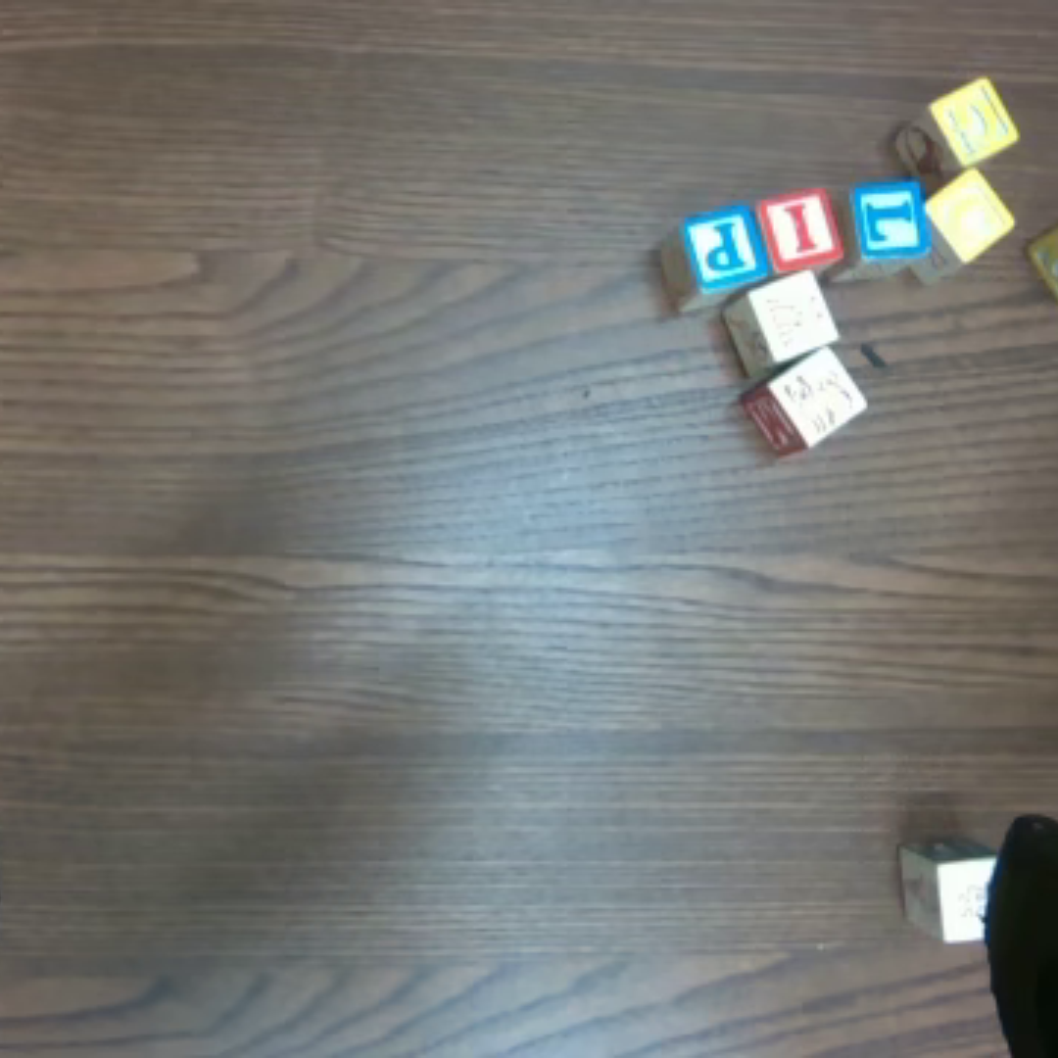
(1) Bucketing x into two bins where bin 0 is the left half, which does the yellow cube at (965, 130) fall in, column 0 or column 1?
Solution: Column 1.
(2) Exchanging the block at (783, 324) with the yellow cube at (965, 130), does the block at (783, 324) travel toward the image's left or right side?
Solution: Right.
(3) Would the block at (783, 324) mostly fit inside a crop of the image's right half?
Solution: Yes.
